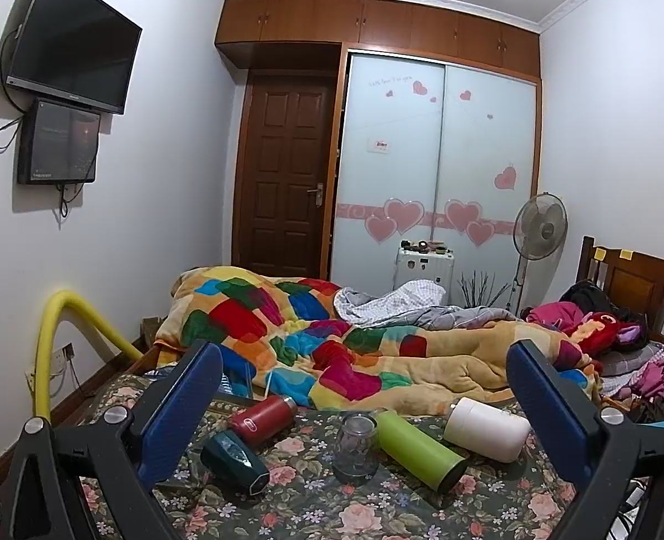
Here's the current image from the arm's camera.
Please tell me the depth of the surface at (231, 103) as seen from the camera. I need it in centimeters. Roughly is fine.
276 centimeters
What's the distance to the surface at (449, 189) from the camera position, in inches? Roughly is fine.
90 inches
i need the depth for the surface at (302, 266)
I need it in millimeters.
3074 millimeters
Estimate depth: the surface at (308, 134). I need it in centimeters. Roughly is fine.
282 centimeters
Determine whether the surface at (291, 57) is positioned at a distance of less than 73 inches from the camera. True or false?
False
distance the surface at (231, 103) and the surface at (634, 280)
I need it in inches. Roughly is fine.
128 inches
